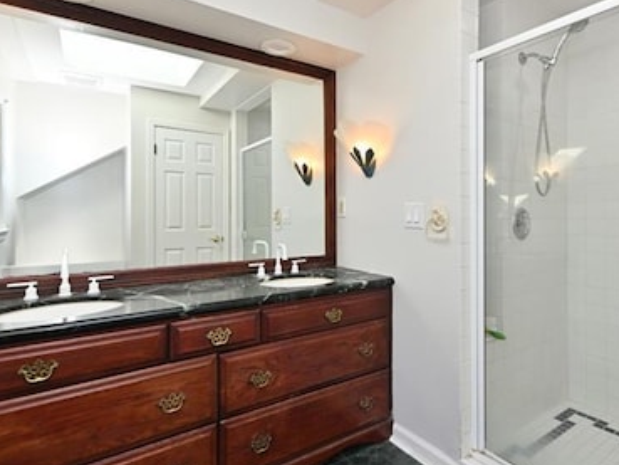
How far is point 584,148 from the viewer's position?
2.05 metres

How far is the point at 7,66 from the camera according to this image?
193cm

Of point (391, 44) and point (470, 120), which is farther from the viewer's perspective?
point (391, 44)

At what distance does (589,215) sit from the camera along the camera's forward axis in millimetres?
2092

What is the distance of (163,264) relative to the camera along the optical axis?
2.16 meters

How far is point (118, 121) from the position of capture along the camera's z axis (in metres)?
2.14

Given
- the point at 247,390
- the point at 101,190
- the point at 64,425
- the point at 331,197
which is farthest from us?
the point at 331,197

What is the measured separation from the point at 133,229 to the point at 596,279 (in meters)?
2.57

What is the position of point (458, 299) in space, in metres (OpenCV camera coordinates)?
(0.72, 0.32, 1.83)

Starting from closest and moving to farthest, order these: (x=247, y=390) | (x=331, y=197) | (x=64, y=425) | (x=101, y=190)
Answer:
(x=64, y=425), (x=247, y=390), (x=101, y=190), (x=331, y=197)

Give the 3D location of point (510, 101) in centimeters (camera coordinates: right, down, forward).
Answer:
(105, -67, 198)

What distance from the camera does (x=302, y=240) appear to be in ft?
8.43

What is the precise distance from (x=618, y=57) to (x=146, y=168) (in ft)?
8.21

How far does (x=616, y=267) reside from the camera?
82.0 inches

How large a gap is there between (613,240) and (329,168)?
1.70 meters

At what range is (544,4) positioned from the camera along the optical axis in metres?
2.09

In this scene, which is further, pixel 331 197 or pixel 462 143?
pixel 331 197

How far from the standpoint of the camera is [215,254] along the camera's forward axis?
2300mm

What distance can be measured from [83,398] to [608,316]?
2572 millimetres

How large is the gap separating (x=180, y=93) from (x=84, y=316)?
1.29 m

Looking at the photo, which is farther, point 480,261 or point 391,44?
point 391,44

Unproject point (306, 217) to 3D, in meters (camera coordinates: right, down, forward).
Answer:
(0.00, -0.09, 2.59)

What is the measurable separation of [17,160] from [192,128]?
30.8 inches
